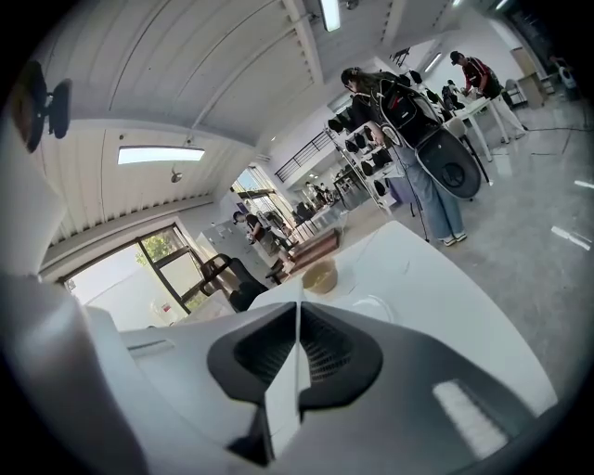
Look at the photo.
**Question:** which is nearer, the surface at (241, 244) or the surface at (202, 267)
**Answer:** That would be the surface at (202, 267).

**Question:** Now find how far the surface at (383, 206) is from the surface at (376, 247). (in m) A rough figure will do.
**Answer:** About 2.4 m.

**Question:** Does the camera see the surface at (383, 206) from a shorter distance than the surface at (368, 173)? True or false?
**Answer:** False.

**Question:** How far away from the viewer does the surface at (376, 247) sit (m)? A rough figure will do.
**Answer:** Its depth is about 0.4 m.

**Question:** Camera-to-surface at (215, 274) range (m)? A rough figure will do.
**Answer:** That's 1.3 m.

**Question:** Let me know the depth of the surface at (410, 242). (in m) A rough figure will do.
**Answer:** About 0.3 m.

